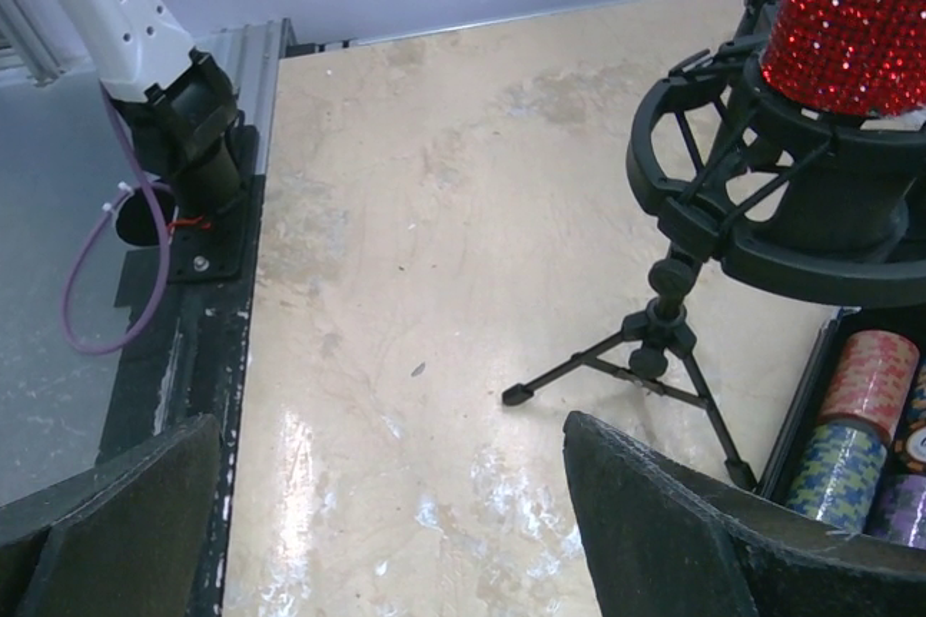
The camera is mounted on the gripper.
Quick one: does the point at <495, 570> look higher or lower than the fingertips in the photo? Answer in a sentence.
In the photo, the point at <495, 570> appears lower than the fingertips.

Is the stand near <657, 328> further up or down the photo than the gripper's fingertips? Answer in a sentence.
In the photo, the stand near <657, 328> appears further up.

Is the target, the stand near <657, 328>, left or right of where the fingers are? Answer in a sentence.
In the photo, the stand near <657, 328> is found to the right of the gripper.

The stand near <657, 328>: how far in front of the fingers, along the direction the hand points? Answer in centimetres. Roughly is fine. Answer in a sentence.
For the fingertips to be even with the stand near <657, 328>, the arm must advance 18 cm.

